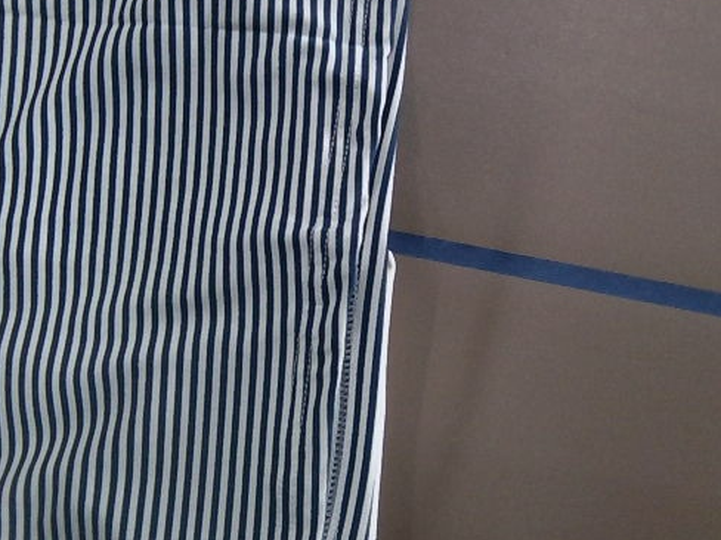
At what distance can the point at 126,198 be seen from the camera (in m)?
0.297

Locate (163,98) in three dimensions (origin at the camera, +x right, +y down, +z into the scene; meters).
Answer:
(-0.088, -0.077, 0.300)

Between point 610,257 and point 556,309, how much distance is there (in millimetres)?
32

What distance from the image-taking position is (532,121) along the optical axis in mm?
301

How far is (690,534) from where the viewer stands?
295mm

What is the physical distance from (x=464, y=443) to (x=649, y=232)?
0.120 metres

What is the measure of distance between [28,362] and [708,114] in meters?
0.314

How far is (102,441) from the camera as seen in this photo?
0.956 ft

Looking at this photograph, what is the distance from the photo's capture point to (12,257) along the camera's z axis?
11.60 inches

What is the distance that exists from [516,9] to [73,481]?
0.282 metres

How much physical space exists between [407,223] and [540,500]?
0.131m

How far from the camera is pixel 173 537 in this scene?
28.8cm

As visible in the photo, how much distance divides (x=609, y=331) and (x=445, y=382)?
0.073m

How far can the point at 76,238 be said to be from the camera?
295 millimetres

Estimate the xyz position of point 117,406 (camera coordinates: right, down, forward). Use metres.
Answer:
(-0.105, 0.059, 0.292)

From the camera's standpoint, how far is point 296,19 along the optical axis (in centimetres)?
29.6

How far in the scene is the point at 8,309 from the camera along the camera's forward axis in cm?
29.4

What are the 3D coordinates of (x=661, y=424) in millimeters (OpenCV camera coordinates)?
(127, 65, 297)
